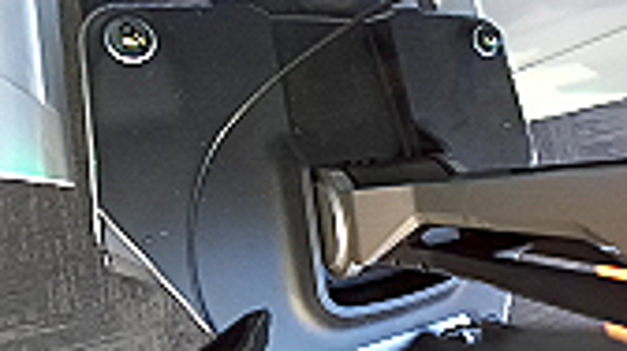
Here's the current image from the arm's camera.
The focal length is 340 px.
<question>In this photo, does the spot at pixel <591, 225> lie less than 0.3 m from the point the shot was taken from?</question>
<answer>Yes</answer>
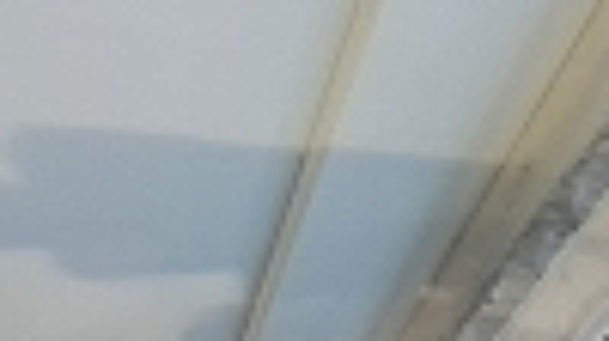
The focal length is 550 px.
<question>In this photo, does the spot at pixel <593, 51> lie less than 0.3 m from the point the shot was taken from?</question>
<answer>Yes</answer>
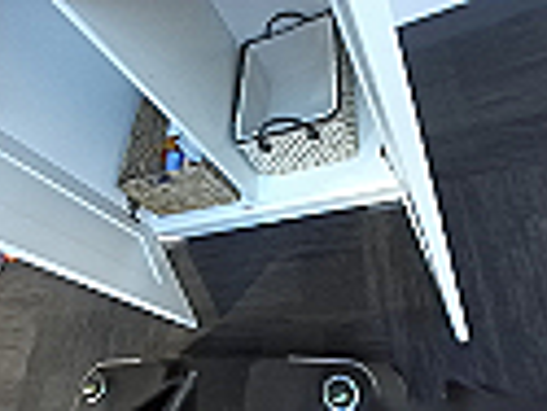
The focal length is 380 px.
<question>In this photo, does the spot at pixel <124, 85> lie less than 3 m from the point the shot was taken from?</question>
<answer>Yes</answer>
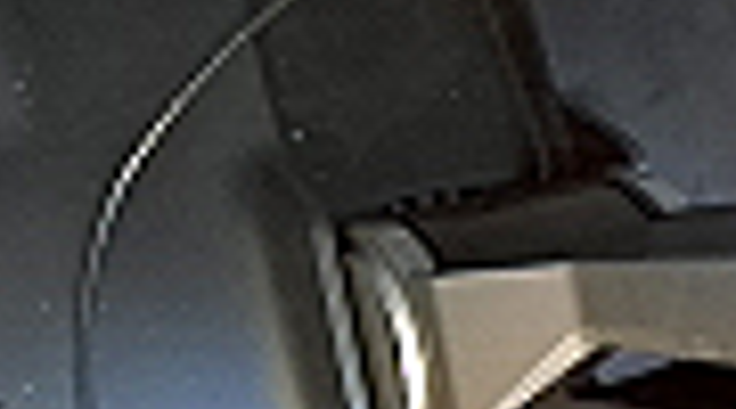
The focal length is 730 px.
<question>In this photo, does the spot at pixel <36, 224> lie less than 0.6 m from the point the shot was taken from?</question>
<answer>Yes</answer>
